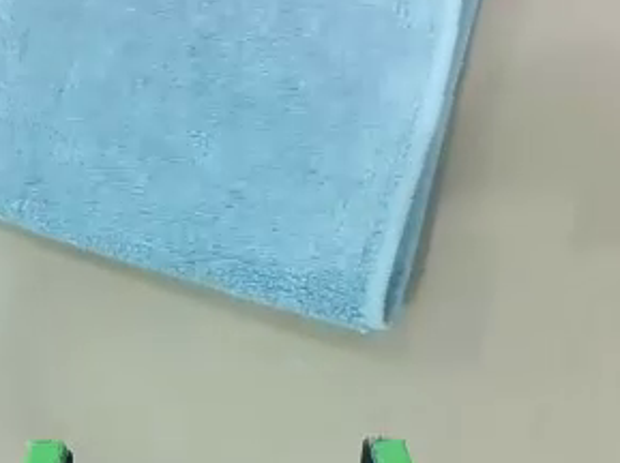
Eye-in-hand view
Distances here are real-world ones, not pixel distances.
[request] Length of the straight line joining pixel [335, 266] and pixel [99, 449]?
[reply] about 13.9 centimetres
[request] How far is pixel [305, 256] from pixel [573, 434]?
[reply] about 11.2 centimetres
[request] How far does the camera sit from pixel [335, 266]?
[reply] about 27.1 centimetres
